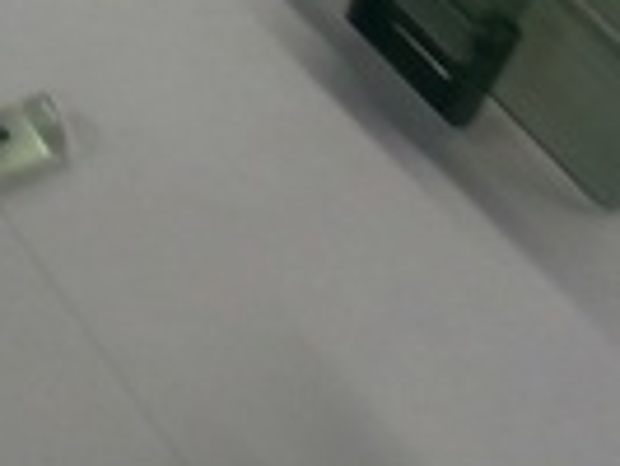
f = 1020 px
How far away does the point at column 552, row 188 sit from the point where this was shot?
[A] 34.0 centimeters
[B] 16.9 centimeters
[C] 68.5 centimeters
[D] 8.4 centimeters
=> [B] 16.9 centimeters
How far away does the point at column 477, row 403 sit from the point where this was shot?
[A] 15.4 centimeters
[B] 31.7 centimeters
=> [A] 15.4 centimeters
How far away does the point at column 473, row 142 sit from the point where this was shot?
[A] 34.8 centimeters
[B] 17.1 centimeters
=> [B] 17.1 centimeters
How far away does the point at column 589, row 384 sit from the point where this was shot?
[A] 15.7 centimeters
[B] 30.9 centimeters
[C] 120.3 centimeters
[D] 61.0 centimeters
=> [A] 15.7 centimeters
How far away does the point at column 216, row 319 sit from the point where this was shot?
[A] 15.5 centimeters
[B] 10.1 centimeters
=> [A] 15.5 centimeters
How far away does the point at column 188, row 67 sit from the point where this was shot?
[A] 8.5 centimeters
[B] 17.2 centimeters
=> [B] 17.2 centimeters
